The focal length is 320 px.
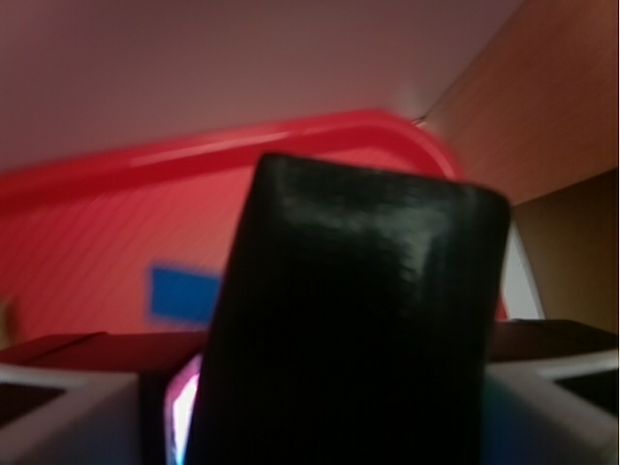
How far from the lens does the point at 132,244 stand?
171 millimetres

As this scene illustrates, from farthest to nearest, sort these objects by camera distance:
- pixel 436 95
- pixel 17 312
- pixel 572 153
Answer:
1. pixel 436 95
2. pixel 17 312
3. pixel 572 153

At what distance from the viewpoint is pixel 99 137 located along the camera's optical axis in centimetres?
15.7

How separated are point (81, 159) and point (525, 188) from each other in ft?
0.762

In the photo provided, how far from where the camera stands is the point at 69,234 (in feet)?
0.548

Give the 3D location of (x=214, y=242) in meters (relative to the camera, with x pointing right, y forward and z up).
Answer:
(-0.045, 0.178, -0.003)

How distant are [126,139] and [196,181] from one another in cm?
4.2

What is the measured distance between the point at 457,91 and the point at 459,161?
0.136 feet

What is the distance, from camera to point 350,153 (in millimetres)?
202

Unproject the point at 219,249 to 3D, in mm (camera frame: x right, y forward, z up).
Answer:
(-42, 178, -7)

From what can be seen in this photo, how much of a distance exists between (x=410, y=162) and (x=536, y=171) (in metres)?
0.074

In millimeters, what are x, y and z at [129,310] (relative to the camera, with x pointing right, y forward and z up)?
(-87, 165, -39)

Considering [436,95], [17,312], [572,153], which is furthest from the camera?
[436,95]

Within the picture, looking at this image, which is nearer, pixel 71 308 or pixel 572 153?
pixel 572 153

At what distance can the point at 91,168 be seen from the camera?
166 mm

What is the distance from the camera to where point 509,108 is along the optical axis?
153mm

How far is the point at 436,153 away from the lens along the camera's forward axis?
19.5 cm

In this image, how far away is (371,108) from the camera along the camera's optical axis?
19.0 centimetres

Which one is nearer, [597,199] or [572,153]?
[572,153]

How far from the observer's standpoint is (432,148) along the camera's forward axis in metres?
0.195
